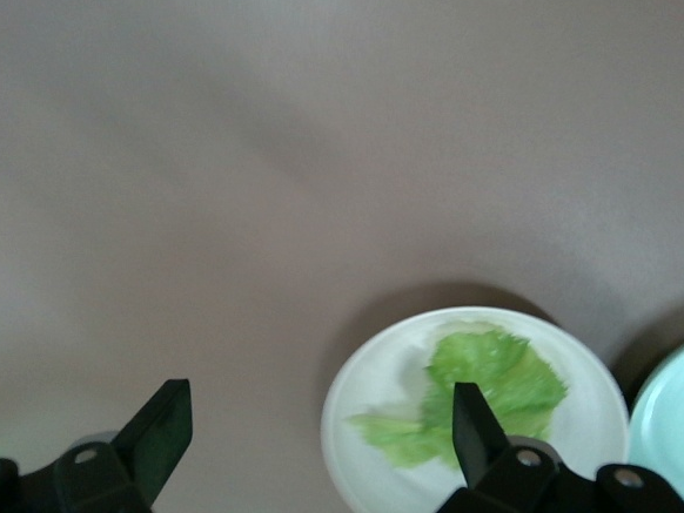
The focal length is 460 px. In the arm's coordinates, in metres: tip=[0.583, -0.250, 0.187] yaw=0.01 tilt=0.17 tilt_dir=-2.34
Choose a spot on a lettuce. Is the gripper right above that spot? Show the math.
Lettuce: pixel (523, 390)
Spot straight below the gripper: (367, 263)
Offset right in the image ≈ 0.119 m
Offset up in the image ≈ -0.095 m
Image right, in the arm's axes = (cos(yaw), sin(yaw)) = (cos(0.01), sin(0.01)) = (1.000, 0.010)
Image up, in the arm's axes = (-sin(yaw), cos(yaw)) = (-0.010, 1.000)
Move = offset right × image right + offset up × image up = 0.119 × (1.000, 0.010) + (-0.095) × (-0.010, 1.000) = (0.120, -0.094) m
New position = tip + move = (0.583, -0.250) + (0.120, -0.094) = (0.703, -0.344) m
Distance to move = √(0.120² + (-0.094)²) = 0.152 m
Lined up (within 0.02 m)? 0.152 ≥ 0.02, so no
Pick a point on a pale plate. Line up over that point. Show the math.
Pale plate: pixel (384, 375)
Spot straight below the gripper: (367, 263)
Offset right in the image ≈ 0.013 m
Offset up in the image ≈ -0.091 m
Image right, in the arm's axes = (cos(yaw), sin(yaw)) = (cos(0.01), sin(0.01)) = (1.000, 0.010)
Image up, in the arm's axes = (-sin(yaw), cos(yaw)) = (-0.010, 1.000)
Move = offset right × image right + offset up × image up = 0.013 × (1.000, 0.010) + (-0.091) × (-0.010, 1.000) = (0.014, -0.091) m
New position = tip + move = (0.583, -0.250) + (0.014, -0.091) = (0.597, -0.341) m
Distance to move = √(0.014² + (-0.091)²) = 0.092 m
Lined up before moving (within 0.02 m)? 0.092 ≥ 0.02, so no
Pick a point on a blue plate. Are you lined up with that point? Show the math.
Blue plate: pixel (677, 418)
Spot straight below the gripper: (367, 263)
Offset right in the image ≈ 0.234 m
Offset up in the image ≈ -0.116 m
Image right, in the arm's axes = (cos(yaw), sin(yaw)) = (cos(0.01), sin(0.01)) = (1.000, 0.010)
Image up, in the arm's axes = (-sin(yaw), cos(yaw)) = (-0.010, 1.000)
Move = offset right × image right + offset up × image up = 0.234 × (1.000, 0.010) + (-0.116) × (-0.010, 1.000) = (0.235, -0.114) m
New position = tip + move = (0.583, -0.250) + (0.235, -0.114) = (0.818, -0.364) m
Distance to move = √(0.235² + (-0.114)²) = 0.261 m
Lined up (within 0.02 m)? 0.261 ≥ 0.02, so no
